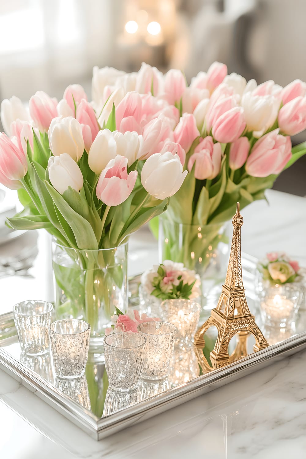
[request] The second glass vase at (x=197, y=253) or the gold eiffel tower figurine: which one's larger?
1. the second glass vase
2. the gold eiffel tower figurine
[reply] 2
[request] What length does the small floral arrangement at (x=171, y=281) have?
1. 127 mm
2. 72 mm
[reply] 2
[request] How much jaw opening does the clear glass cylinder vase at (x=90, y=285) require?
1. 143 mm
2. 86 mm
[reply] 2
